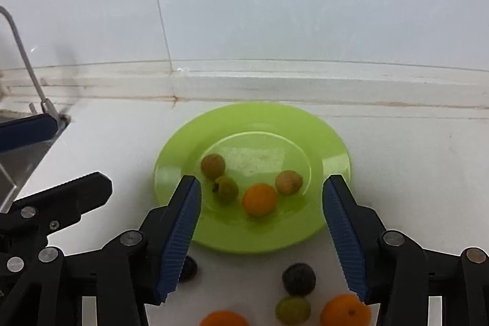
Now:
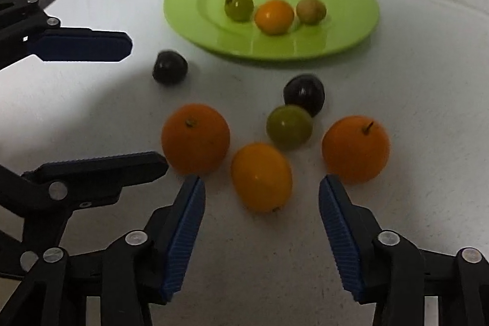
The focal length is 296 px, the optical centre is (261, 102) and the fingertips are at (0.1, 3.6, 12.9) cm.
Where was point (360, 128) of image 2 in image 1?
[347, 310]
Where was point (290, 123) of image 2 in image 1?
[294, 308]
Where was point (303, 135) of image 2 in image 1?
[305, 317]
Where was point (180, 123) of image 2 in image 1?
out of view
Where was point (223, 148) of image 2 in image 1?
out of view
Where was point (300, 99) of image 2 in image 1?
[298, 290]
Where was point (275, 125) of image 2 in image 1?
[283, 312]
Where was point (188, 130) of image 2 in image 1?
out of view
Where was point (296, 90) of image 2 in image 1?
[293, 280]
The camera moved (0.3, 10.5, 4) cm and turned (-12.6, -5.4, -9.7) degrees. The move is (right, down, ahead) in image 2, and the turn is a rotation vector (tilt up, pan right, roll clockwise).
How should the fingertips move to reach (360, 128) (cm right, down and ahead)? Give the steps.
Match in image 1: (347, 310)
Lens distortion: too large to triangulate
Depth by eye ≈ 15.1 cm
Right of the camera ≈ 5.3 cm
Down from the camera ≈ 1.4 cm
Offset = (right, down, depth) − fingertips = (5.3, 1.4, 15.1) − (0.1, 3.6, 12.9) = (5.2, -2.2, 2.2) cm
Would closing now pinch that exact spot? no
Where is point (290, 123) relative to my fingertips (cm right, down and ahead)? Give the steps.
Match in image 1: (294, 308)
Lens distortion: too large to triangulate
Depth by eye ≈ 16.7 cm
Right of the camera = (x − centre x) × depth ÷ focal length = (290 − 261) × 16.7 ÷ 296 = 1.6 cm
Down from the camera = (y − centre y) × depth ÷ focal length = (123 − 102) × 16.7 ÷ 296 = 1.2 cm
Offset = (right, down, depth) − fingertips = (1.6, 1.2, 16.7) − (0.1, 3.6, 12.9) = (1.5, -2.4, 3.8) cm
Would closing now pinch that exact spot? no
